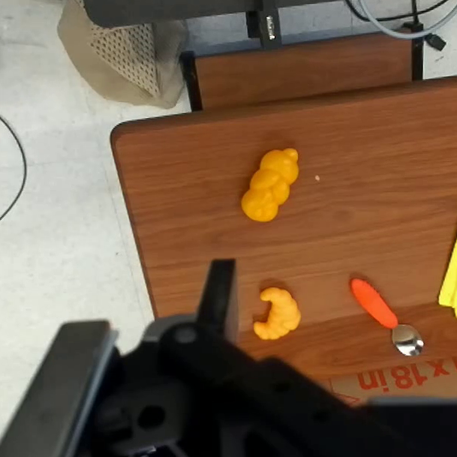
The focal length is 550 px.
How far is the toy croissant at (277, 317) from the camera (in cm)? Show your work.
True size: about 6.3 cm
Endpoints: (273, 340), (284, 289)
Size in pixels = sqrt((284 - 273)^2 + (340 - 289)^2) = 52 px
Distance = focal length * true size / size in pixels = 550 * 6.3 / 52 = 66.6 cm
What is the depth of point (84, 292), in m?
1.480
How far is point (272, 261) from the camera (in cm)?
61.3
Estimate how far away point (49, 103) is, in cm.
124.6
